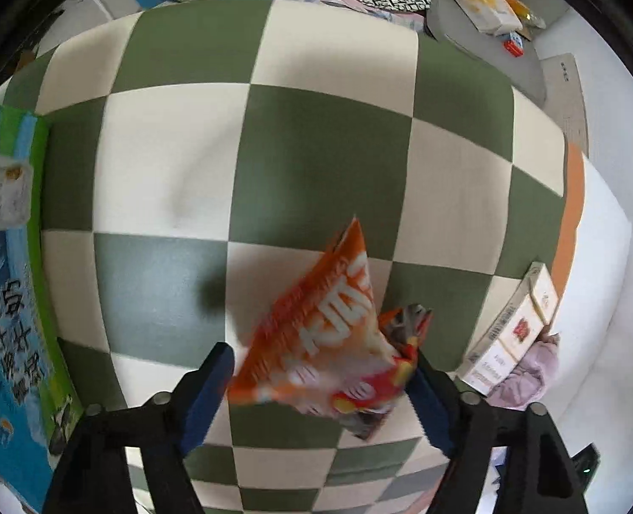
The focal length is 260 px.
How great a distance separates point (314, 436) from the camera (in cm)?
14.0

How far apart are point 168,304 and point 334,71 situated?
0.425 feet

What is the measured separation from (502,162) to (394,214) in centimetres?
8.2

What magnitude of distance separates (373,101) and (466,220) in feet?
0.25

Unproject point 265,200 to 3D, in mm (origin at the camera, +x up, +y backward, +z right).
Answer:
(23, -104, -21)

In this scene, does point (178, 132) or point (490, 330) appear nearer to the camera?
point (178, 132)

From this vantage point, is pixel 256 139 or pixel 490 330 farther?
pixel 490 330

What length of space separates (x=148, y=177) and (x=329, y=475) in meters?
0.24

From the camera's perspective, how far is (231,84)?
89 millimetres

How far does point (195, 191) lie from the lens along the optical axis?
97mm

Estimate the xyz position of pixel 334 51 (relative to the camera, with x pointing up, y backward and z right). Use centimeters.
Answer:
(9.4, -9.1, 0.8)

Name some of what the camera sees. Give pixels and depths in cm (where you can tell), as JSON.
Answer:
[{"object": "green-and-cream checkered mat", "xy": [312, 164], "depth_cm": 10.3}, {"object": "crumpled pale pink cloth", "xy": [528, 374], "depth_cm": 14.6}, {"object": "crinkled orange snack packet", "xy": [321, 338]}]

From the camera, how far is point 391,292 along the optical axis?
12.3 cm

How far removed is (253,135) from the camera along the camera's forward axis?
96 mm

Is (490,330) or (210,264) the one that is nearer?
(210,264)

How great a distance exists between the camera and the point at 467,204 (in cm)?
11.9

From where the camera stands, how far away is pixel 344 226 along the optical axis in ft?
0.36

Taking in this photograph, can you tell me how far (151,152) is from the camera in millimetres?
89
